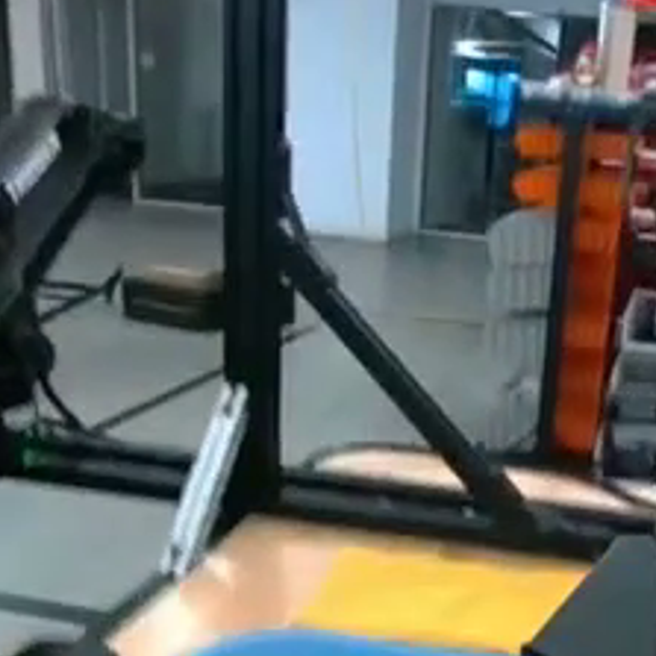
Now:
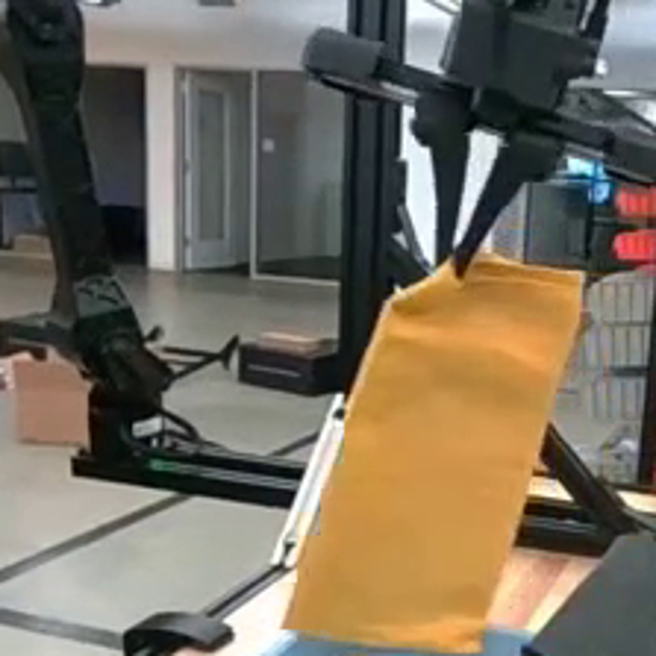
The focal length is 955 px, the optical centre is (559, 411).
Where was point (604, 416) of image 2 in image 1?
[505, 356]
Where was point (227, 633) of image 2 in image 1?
out of view
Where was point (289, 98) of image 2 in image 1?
[170, 9]
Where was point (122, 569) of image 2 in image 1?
[2, 522]
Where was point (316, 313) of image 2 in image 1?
[205, 241]
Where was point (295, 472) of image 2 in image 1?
[182, 464]
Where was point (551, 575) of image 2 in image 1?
[460, 572]
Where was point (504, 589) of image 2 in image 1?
[403, 591]
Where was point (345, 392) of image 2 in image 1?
[233, 385]
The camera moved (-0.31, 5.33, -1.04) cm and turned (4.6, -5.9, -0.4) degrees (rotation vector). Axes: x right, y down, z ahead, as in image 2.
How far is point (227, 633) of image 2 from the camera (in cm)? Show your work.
Same point in image 1: out of view, so can't triangulate
Estimated depth ≈ 56.7 cm
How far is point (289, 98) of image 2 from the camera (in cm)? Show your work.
Same point in image 1: (170, 9)
Lens distortion: small
Corrected for the turn = (170, 9) rotated by (-4.6, 5.9, 0.4) degrees = (292, 106)
Shift in y = 106 - 98 = 8 px, too small to triangulate
Estimated depth ≈ 478.2 cm
